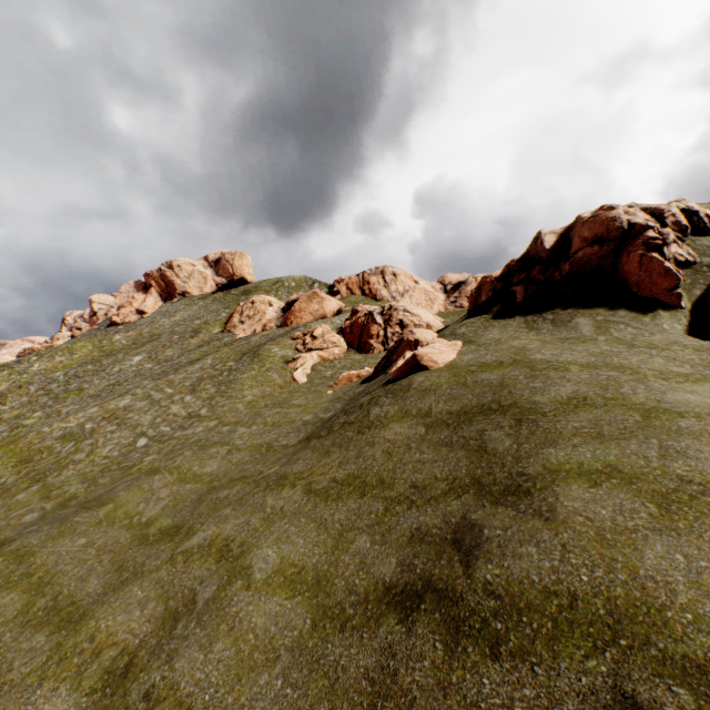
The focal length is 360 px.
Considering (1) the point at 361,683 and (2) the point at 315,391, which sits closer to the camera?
(1) the point at 361,683

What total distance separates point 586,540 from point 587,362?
8725mm

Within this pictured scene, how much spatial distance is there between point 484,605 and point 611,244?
19.0 metres

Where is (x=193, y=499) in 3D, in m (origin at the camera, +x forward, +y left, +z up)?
(14.79, 6.72, -6.03)

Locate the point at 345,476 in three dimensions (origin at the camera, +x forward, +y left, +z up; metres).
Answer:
(12.07, 0.32, -4.13)

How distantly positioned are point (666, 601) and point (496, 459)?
15.6 ft

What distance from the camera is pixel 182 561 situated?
34.8 feet

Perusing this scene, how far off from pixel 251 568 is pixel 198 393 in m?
26.0

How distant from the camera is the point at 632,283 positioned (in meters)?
17.1

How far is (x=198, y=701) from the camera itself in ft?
21.8

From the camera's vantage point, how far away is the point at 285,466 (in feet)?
47.0

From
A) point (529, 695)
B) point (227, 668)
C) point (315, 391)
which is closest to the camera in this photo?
point (529, 695)

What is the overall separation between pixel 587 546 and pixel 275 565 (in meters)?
7.25

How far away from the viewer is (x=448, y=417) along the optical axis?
1265cm

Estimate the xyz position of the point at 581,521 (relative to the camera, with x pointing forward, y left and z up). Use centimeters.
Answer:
(660, -422, -310)

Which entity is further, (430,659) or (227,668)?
(227,668)

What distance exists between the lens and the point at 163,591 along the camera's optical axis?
9.67 metres

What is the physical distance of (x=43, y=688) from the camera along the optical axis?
26.0 feet

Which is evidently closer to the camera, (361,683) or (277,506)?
(361,683)

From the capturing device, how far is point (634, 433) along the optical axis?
27.9 ft

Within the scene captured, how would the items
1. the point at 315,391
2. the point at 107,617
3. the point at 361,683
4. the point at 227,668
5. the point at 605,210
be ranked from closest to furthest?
the point at 361,683
the point at 227,668
the point at 107,617
the point at 605,210
the point at 315,391

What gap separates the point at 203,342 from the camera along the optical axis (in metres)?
55.4

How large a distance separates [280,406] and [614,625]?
2349 centimetres
